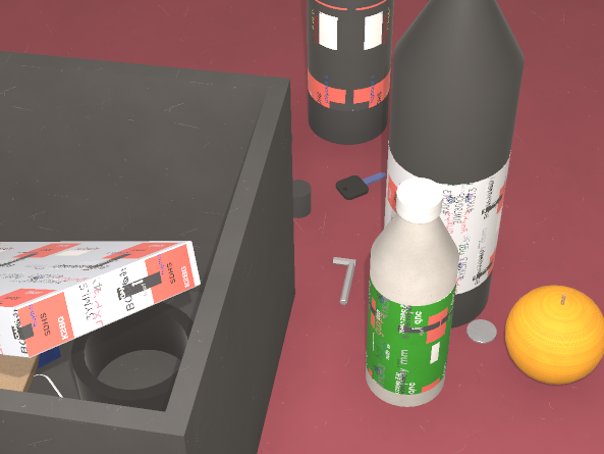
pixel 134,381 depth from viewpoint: 884 millimetres
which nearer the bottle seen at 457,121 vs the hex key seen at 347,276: the bottle
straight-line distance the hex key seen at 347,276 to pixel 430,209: 219 millimetres
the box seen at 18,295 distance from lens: 673 millimetres
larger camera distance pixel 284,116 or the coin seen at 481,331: the coin seen at 481,331
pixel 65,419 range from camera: 594 millimetres
